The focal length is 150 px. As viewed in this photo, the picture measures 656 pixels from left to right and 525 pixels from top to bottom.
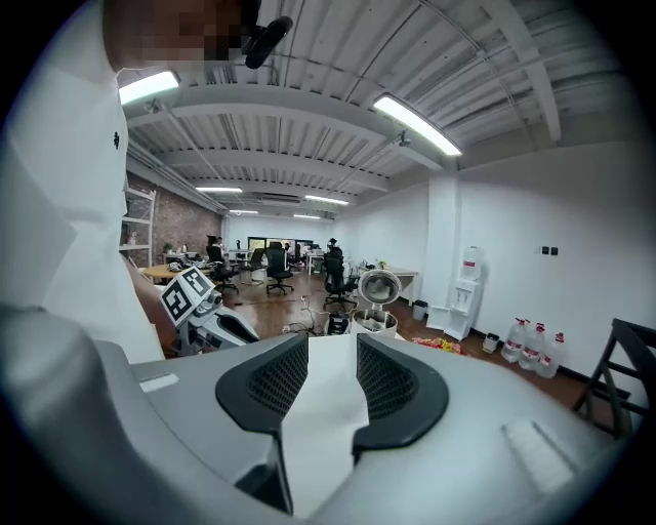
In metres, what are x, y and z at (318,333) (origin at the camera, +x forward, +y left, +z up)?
(1.942, 0.161, -0.996)

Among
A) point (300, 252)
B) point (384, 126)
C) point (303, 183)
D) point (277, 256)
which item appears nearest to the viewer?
point (384, 126)

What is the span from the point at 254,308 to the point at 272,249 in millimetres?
1618

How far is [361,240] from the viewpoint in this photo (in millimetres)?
4939

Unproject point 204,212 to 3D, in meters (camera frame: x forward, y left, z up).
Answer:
(4.912, 4.902, 1.816)

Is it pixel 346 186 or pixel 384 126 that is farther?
pixel 346 186

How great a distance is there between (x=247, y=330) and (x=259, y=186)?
4939 mm

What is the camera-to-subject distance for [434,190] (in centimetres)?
230.7

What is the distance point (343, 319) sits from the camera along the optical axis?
207.4 centimetres

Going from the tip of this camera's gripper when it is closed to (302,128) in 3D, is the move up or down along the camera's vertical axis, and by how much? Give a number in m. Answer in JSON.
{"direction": "up", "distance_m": 2.131}

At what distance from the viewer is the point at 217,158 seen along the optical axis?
2339 mm

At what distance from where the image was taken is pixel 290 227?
5778mm

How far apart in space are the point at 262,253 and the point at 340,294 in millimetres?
2401

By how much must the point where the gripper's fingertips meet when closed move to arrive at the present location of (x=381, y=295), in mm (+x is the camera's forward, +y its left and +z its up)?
(360, -169, -62)

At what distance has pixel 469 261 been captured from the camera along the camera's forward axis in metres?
1.676

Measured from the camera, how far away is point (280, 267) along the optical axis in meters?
3.713

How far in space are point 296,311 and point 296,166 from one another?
2848 millimetres

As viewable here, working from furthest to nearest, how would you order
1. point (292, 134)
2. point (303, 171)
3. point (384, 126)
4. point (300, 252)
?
1. point (300, 252)
2. point (303, 171)
3. point (292, 134)
4. point (384, 126)

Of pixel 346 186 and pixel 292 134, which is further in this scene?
pixel 346 186

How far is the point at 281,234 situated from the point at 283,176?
2.357 m

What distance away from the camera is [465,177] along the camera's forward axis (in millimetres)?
1865

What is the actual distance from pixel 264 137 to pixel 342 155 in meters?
1.525

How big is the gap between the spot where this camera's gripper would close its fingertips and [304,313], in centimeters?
262.1

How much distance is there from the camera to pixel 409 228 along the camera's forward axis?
3106mm

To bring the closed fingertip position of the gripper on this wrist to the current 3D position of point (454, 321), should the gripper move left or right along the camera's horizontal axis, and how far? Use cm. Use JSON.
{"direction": "right", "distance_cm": 181.6}

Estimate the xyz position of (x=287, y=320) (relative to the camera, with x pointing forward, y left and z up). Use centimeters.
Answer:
(224.2, 65.9, -94.2)

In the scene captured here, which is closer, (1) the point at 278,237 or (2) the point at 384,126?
(2) the point at 384,126
